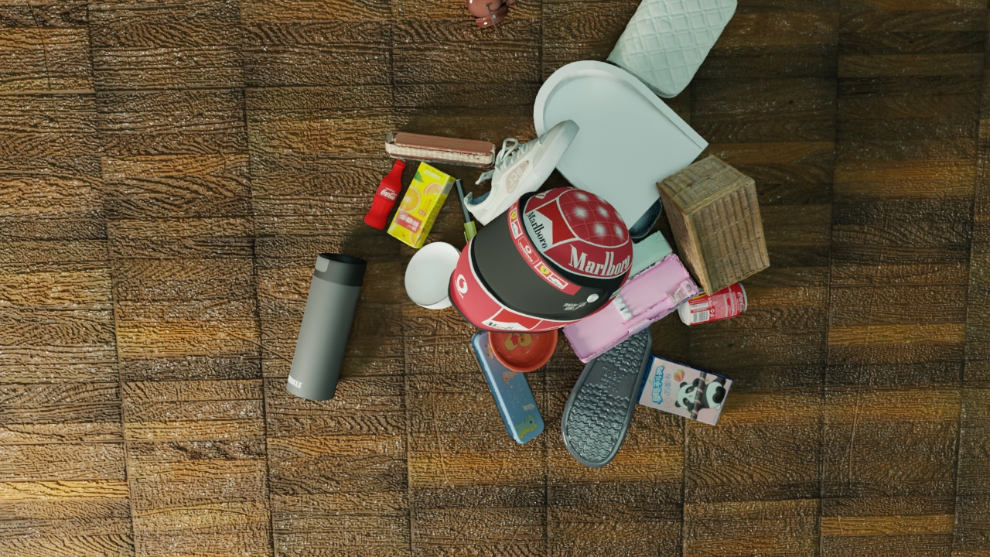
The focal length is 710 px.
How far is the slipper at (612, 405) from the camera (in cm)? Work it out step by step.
Edges: (646, 328), (596, 467)
Real span parallel to the image plane ≈ 25.8 cm
Span in pixels = √((646 - 596)² + (467 - 328)²) = 148 px
Depth = focal length · real span / span in pixels = 710 · 25.8 / 148 = 123.8 cm
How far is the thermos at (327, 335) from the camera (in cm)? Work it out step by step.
Edges: (343, 254), (307, 399)
Real span parallel to the image plane ≈ 25.3 cm
Span in pixels = √((343 - 307)² + (399 - 254)²) = 149 px
Depth = focal length · real span / span in pixels = 710 · 25.3 / 149 = 120.6 cm
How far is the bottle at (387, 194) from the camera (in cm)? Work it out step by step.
Edges: (401, 160), (373, 227)
Real span parallel to the image plane ≈ 12.3 cm
Span in pixels = √((401 - 373)² + (227 - 160)²) = 73 px
Depth = focal length · real span / span in pixels = 710 · 12.3 / 73 = 119.6 cm
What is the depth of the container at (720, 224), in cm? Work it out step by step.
Edges: (697, 160), (737, 282)
Real span parallel to the image plane ≈ 20.6 cm
Span in pixels = √((737 - 697)² + (282 - 160)²) = 128 px
Depth = focal length · real span / span in pixels = 710 · 20.6 / 128 = 114.3 cm
